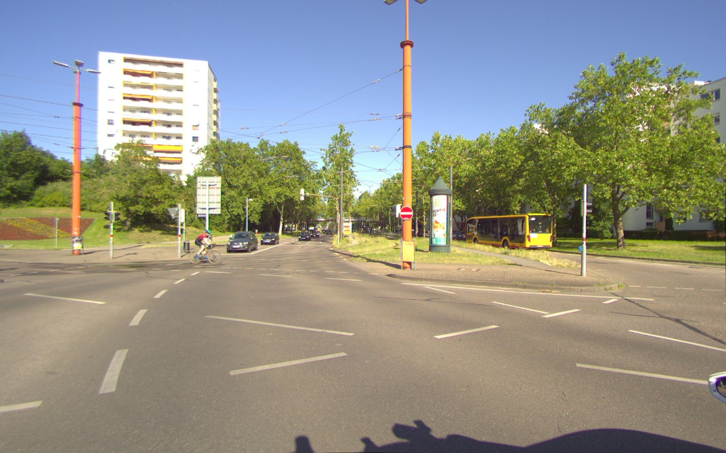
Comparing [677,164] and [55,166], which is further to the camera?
[55,166]

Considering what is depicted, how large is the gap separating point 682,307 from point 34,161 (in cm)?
7169

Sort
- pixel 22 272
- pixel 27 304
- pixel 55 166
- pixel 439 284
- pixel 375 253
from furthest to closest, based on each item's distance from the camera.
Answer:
pixel 55 166 > pixel 375 253 > pixel 22 272 > pixel 439 284 > pixel 27 304

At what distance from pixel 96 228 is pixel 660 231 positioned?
68611mm

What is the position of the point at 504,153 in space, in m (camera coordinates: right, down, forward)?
(14.14, -7.48, 38.07)

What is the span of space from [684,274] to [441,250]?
13010mm

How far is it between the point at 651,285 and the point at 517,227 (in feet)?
72.9

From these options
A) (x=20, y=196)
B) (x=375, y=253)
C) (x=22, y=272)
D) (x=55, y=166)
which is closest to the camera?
(x=22, y=272)

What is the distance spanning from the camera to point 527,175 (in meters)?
35.1

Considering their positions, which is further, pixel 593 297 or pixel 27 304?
pixel 593 297

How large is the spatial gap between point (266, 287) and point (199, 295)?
189cm

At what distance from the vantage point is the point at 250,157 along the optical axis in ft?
248

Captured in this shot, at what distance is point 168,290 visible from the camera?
953 centimetres

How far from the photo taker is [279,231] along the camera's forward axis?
79475mm

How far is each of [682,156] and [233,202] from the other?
211 feet

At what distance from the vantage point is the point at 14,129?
47.6m

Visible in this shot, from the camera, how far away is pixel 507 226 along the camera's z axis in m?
35.2

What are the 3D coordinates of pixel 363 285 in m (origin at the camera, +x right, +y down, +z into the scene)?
(-0.07, 1.61, 11.10)

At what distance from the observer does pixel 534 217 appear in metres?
31.8

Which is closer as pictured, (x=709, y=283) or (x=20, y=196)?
(x=709, y=283)

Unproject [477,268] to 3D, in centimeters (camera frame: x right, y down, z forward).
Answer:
(481, 161, 1603)

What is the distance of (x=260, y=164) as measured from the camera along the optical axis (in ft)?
249

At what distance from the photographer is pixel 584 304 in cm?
857
